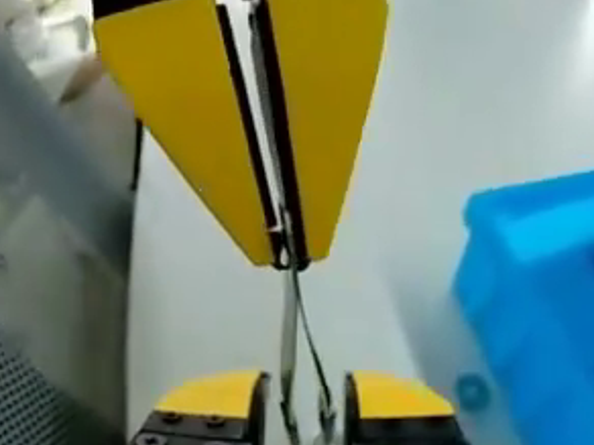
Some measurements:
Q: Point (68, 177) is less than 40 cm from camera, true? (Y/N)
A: Y
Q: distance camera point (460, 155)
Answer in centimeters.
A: It's 28.6 cm away.
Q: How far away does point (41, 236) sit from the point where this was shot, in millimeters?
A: Approximately 195 mm.
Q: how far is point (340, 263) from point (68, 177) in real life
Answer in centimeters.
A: Around 15.7 cm, point to point.
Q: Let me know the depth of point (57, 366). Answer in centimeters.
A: 17.6 cm or so.
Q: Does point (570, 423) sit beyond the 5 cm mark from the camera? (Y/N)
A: Y
